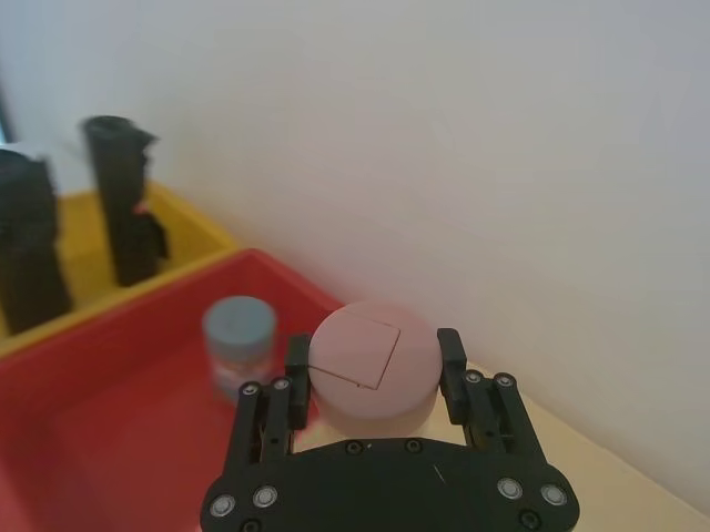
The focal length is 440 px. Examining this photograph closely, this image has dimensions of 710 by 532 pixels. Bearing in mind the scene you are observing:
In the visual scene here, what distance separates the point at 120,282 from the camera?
43.2cm

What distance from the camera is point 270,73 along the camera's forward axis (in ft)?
1.164

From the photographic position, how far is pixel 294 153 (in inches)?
14.74

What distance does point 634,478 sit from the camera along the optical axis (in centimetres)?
26.1

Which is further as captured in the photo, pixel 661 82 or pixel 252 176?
pixel 252 176

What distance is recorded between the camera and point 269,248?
0.451 metres

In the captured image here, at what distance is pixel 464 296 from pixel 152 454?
251 mm

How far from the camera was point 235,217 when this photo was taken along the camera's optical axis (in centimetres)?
46.5

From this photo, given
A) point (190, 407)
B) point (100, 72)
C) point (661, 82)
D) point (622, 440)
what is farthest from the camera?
point (100, 72)

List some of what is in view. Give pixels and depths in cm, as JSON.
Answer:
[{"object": "pink-lidded jar", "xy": [372, 359], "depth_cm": 16.3}]

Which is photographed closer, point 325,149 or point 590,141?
point 590,141

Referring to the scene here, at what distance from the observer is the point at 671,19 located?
19.1 centimetres

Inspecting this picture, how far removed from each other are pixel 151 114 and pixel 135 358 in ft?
0.942

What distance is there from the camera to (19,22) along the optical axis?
608 mm

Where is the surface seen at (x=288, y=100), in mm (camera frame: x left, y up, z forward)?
(55, 134, 353)

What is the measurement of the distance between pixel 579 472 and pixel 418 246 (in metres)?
0.182

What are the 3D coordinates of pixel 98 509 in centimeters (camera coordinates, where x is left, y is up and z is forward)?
(16.5, -15.6, 27.5)

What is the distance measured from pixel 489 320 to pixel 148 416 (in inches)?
10.46
